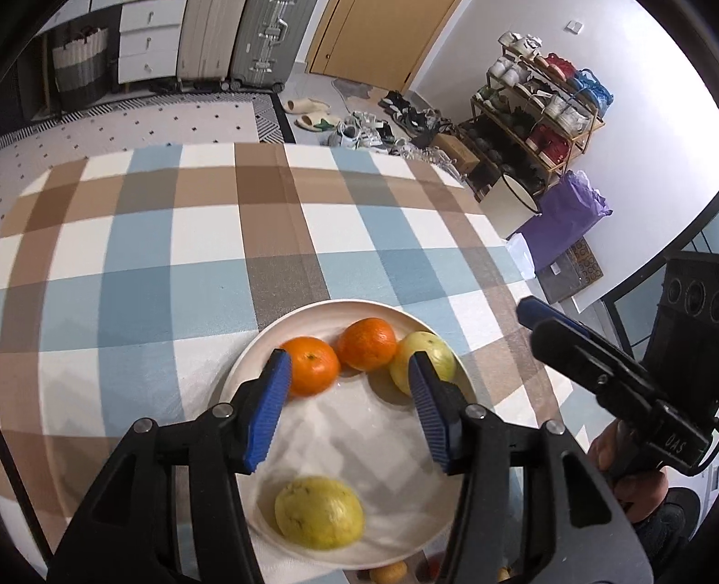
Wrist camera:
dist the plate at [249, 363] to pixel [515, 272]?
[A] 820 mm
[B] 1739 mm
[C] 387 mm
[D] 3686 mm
[C]
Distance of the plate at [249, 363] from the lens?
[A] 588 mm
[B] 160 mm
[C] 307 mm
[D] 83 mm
[B]
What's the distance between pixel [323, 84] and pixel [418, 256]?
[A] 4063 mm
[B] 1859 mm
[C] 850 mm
[B]
